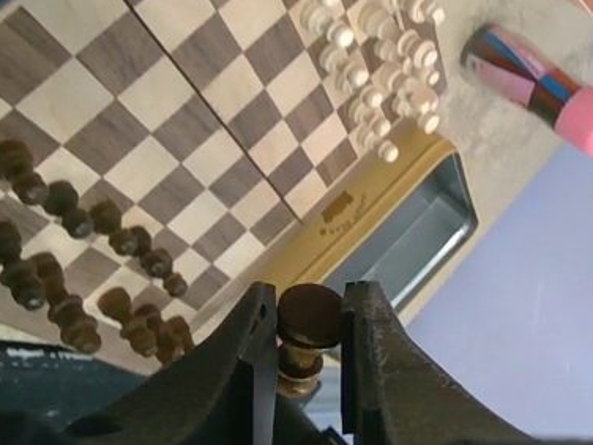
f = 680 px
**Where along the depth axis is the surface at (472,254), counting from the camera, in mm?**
882

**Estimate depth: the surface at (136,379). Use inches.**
19.7

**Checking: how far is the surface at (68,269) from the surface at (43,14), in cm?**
14.0

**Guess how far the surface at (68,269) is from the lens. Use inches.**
13.6

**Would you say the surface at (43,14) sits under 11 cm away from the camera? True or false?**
false

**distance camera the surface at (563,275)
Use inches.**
32.4

